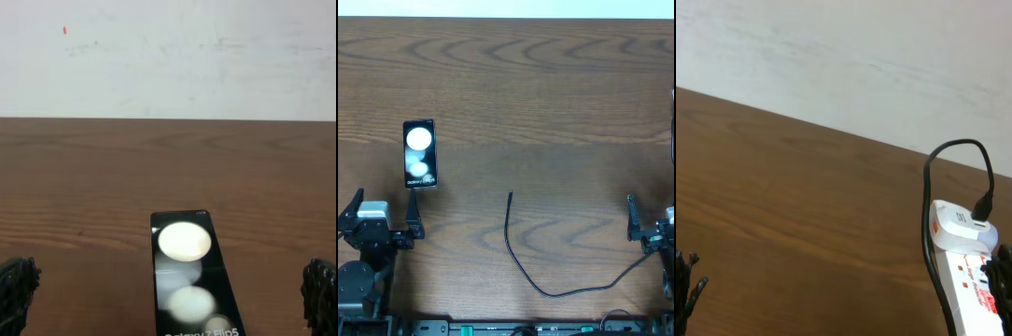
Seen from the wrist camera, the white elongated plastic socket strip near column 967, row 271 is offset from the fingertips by 0.14 m right.
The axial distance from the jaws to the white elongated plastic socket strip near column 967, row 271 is 0.17 m.
